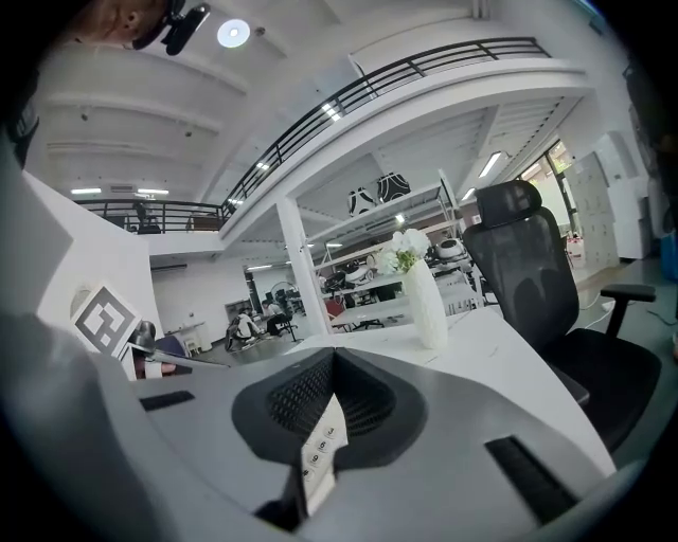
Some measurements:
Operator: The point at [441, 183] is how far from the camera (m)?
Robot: 1.328 metres.
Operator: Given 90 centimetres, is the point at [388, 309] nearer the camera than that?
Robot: No.
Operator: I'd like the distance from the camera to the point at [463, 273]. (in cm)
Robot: 177.9 centimetres.
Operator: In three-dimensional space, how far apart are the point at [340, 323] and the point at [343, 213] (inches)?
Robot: 121.4 inches.
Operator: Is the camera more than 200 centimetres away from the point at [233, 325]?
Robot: Yes.
